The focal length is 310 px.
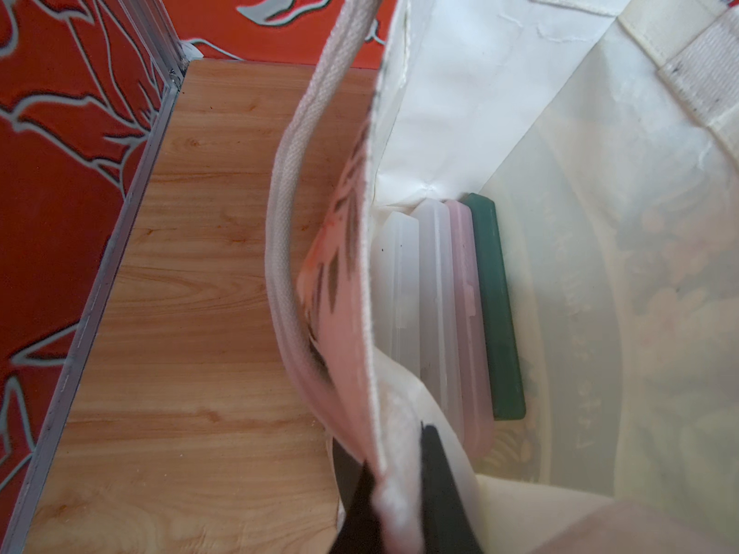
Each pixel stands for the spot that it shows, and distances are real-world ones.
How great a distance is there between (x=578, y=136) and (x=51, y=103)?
46.4 centimetres

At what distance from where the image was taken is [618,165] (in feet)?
0.57

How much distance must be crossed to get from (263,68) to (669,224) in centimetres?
52.4

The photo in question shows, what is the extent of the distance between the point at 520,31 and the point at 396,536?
212 mm

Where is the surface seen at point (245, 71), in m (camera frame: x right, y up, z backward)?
(-0.180, 0.283, -0.468)

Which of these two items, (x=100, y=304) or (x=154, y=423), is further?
(x=100, y=304)

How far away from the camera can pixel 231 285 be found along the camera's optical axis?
33.2 centimetres

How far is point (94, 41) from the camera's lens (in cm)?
36.9

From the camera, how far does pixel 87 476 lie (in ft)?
0.88

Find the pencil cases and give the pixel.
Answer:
[450,312]

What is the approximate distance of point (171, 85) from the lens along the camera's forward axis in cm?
48.3

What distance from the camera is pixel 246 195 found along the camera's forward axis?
37.8cm

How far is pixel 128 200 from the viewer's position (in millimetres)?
417

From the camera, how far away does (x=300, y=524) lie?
10.00 inches

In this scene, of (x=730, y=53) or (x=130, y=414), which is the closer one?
(x=730, y=53)

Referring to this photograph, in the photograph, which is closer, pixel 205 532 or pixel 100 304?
pixel 205 532

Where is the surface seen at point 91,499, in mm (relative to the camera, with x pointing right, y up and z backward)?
(-208, -157, -263)

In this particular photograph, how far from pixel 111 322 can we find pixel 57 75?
9.09 inches
